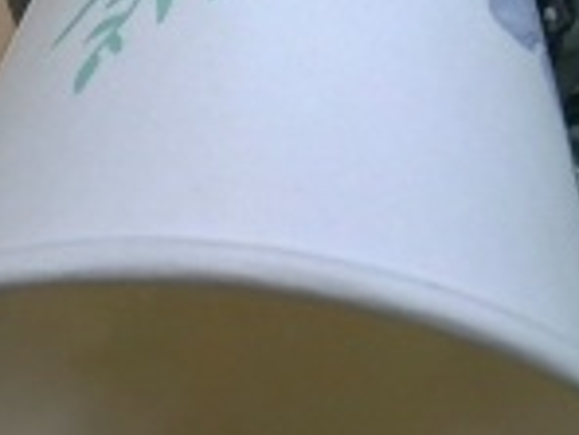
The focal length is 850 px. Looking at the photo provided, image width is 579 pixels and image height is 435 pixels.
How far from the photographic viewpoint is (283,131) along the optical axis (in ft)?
0.178

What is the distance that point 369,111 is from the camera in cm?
5.8

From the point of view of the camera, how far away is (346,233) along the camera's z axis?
51 mm

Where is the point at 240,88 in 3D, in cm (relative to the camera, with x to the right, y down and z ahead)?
(-0.3, -0.8, 5.6)

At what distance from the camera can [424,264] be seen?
0.170 feet

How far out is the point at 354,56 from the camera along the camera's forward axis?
60 millimetres

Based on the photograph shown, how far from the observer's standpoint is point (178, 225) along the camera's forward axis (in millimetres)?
50

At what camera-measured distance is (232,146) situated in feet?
0.175

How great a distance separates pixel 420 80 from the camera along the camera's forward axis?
0.062 meters

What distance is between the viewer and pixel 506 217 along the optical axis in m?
0.059

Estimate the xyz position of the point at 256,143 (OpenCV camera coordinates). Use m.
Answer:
(-0.002, -0.005, 0.053)

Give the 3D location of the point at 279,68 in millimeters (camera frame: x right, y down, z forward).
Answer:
(-1, -10, 58)
